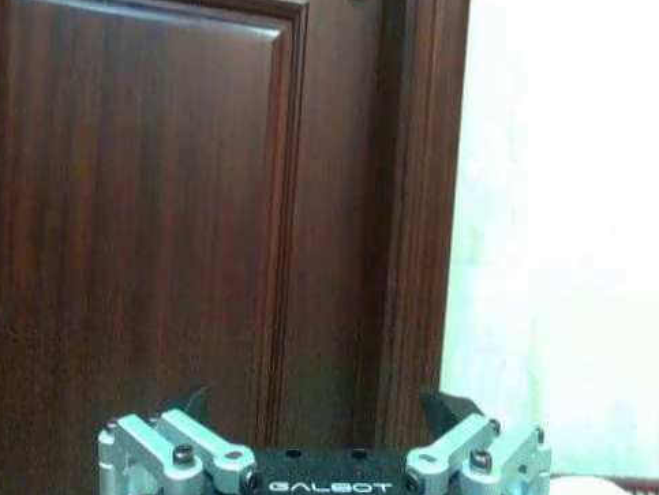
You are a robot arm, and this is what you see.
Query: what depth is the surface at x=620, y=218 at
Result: It's about 60 centimetres away.
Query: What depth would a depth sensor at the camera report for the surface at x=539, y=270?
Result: Close to 60 centimetres.
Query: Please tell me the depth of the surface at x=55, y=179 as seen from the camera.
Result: About 57 centimetres.
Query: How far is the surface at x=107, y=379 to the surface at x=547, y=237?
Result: Close to 61 centimetres.
